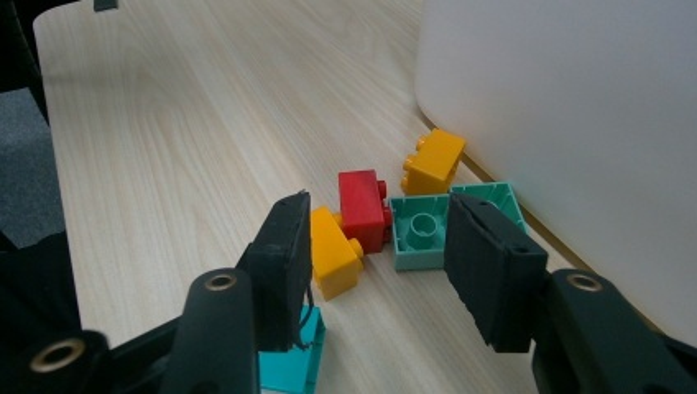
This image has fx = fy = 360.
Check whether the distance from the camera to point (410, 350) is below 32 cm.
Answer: Yes
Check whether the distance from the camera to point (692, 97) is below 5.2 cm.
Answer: No
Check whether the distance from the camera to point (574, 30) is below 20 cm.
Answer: Yes
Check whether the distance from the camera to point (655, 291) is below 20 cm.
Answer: Yes
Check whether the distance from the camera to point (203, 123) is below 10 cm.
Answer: No
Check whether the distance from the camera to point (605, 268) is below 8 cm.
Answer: No
